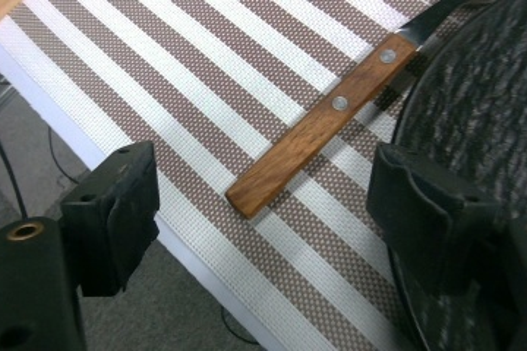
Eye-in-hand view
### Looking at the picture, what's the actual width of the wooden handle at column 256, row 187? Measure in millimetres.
Around 13 millimetres.

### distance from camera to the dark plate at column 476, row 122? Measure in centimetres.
Around 12.4 centimetres.

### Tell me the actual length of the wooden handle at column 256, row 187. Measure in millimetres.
Around 98 millimetres.

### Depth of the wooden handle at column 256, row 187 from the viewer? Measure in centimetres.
Around 13.2 centimetres.

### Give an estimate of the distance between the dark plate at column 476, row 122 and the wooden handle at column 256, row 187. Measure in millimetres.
Around 91 millimetres.

